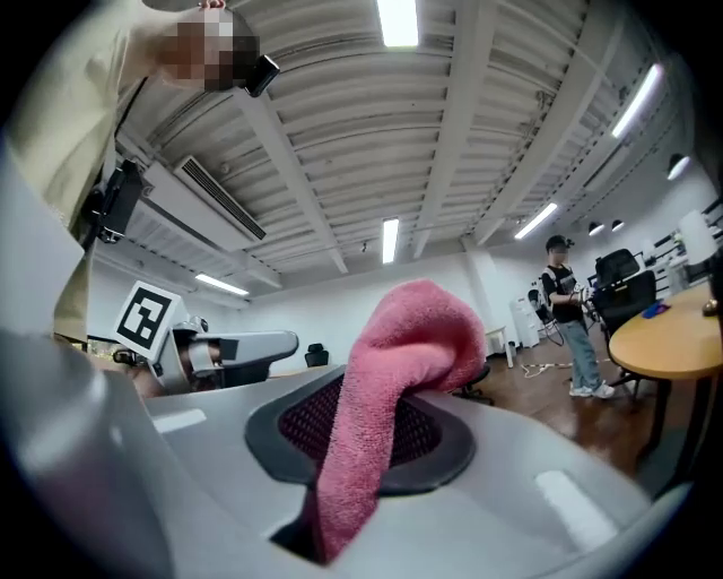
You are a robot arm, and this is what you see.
<question>Please tell me the depth of point (312, 183) as seen from the camera.
1) 3.4 meters
2) 1.8 meters</question>
<answer>2</answer>
<question>Compute the depth of point (349, 287) in camera coordinates.
1) 3.9 meters
2) 5.6 meters
3) 11.6 meters
4) 8.1 meters</question>
<answer>1</answer>
<question>Depth-wise, which is further back, point (308, 135) or point (371, 281)?
1) point (308, 135)
2) point (371, 281)</question>
<answer>2</answer>
